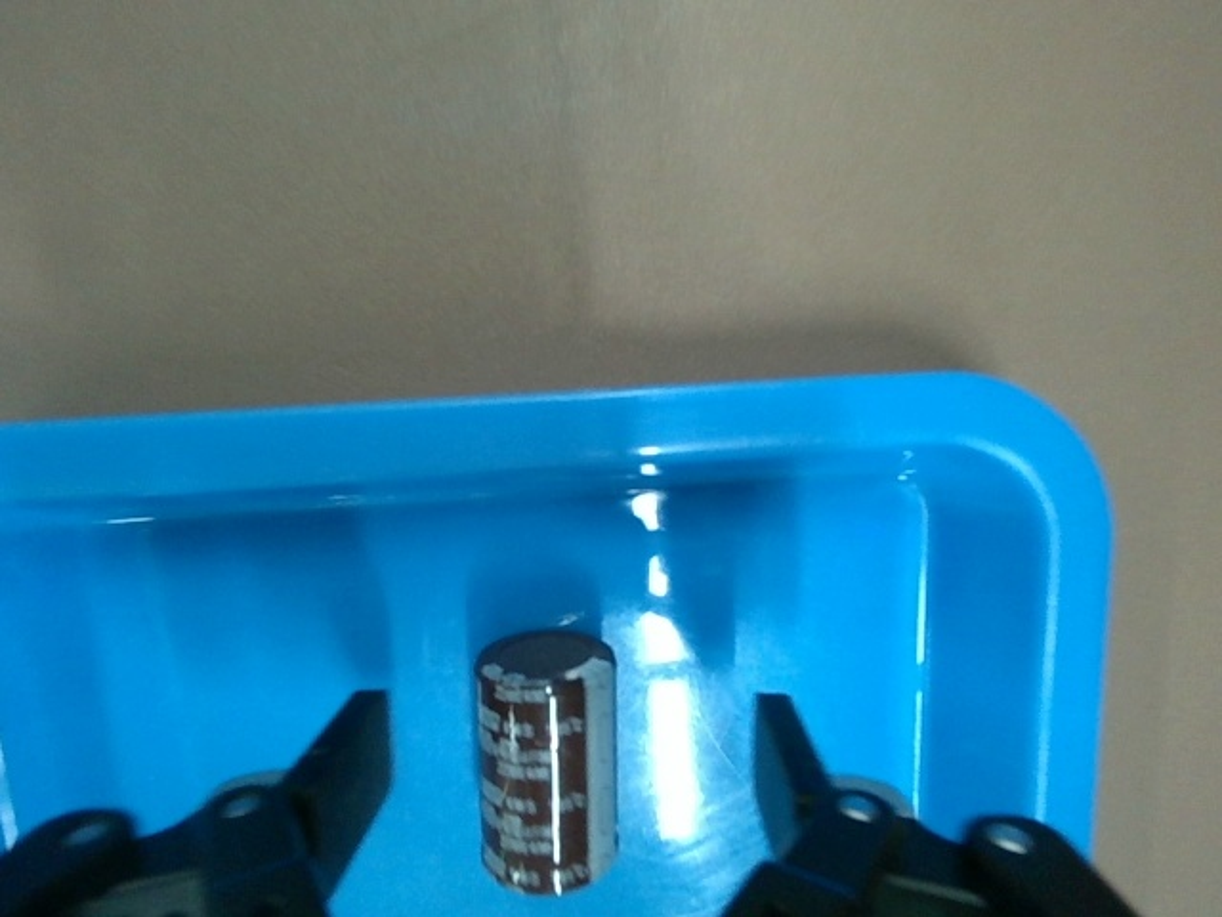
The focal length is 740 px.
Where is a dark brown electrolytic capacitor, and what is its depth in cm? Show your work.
Location: (545, 759)
Edge pixels: (478, 763), (616, 760)
Apparent span = √((616 − 478)² + (763 − 760)²) = 138 px
True span ≈ 2.8 cm
Depth = focal length × true span / apparent span = 740 × 2.8 / 138 = 15.0 cm
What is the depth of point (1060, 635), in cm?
14.8
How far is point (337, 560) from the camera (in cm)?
16.1
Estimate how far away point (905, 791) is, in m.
0.18
